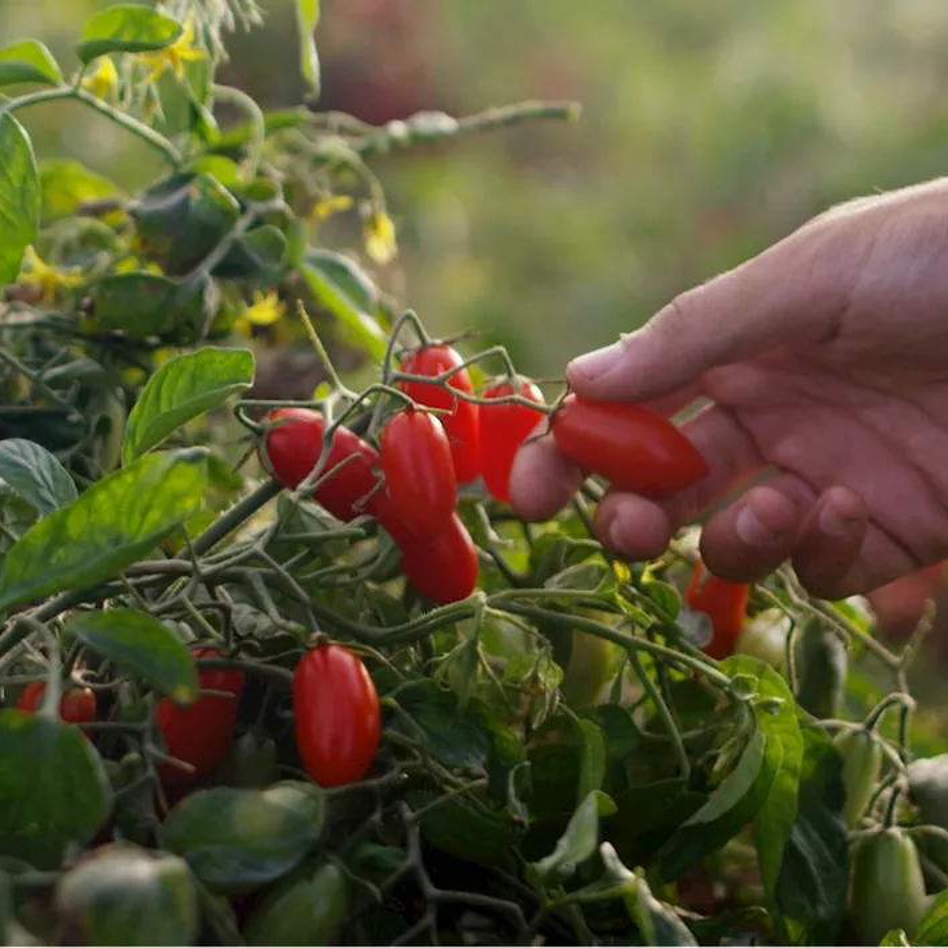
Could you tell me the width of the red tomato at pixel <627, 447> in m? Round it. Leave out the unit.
0.02
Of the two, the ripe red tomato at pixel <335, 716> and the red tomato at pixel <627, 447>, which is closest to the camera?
ripe red tomato
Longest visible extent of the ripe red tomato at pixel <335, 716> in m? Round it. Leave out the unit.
0.03
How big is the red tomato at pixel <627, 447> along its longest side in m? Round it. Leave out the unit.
0.04
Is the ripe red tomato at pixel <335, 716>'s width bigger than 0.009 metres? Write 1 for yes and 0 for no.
1
